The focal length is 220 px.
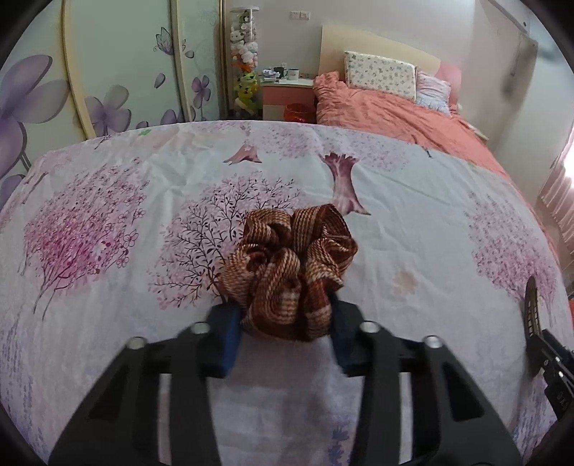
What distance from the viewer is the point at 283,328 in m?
0.094

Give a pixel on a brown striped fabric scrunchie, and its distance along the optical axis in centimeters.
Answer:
(291,265), 10.1 centimeters

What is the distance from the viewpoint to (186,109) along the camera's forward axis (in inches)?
46.77

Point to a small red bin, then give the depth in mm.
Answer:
(300,111), 1550 mm

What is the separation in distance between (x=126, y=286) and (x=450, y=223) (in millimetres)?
289

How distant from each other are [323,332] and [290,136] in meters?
0.235

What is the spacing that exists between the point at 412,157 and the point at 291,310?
0.272 m

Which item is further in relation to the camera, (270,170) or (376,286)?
(270,170)

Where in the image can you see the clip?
[531,308]

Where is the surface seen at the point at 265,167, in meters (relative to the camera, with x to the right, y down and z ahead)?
(-0.021, -0.065, 0.210)

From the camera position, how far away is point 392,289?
0.442ft

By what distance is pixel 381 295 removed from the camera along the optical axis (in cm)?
13.2

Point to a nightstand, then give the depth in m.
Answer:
(287,93), 1.519 m

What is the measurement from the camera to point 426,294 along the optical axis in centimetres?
13.2

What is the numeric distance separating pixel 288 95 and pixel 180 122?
2.858 feet

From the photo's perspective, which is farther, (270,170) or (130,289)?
(270,170)

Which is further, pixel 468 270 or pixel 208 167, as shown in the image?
pixel 208 167

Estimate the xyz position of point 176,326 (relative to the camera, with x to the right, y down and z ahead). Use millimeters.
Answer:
(-65, 54, 112)

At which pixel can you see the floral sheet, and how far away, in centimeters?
(108, 251), 13.8 centimeters

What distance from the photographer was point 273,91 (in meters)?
1.517

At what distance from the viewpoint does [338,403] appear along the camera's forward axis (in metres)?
0.090

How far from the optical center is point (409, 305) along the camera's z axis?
0.127 m
